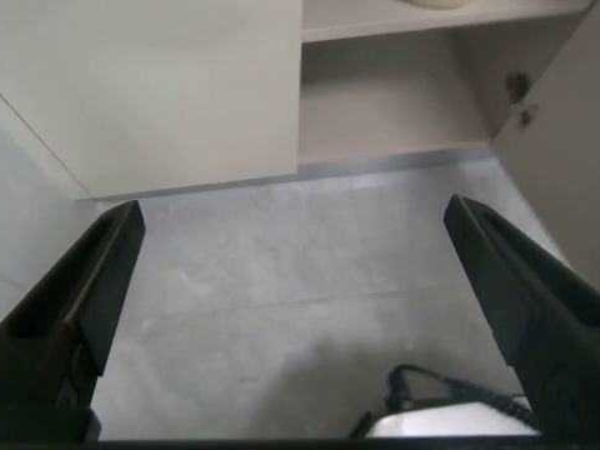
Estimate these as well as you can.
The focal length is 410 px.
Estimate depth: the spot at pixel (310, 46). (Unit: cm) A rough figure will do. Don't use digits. ninety centimetres
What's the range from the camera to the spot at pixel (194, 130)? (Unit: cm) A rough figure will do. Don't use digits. sixty-three centimetres
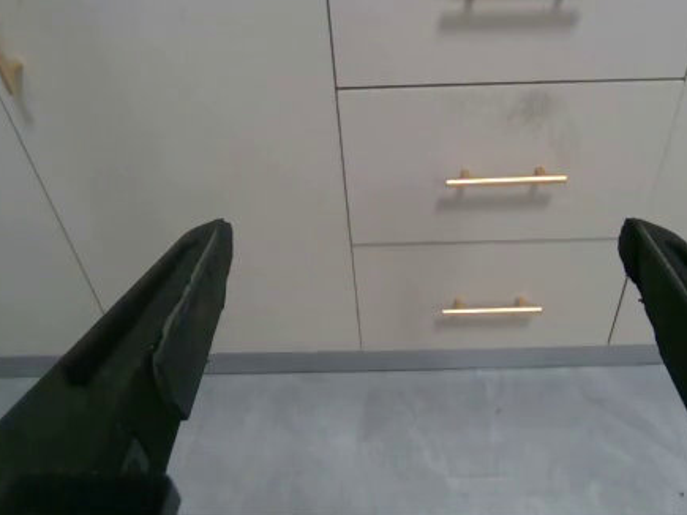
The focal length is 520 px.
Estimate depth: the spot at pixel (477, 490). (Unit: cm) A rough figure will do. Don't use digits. seventy-six centimetres
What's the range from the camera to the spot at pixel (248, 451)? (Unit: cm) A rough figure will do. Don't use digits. eighty-four centimetres
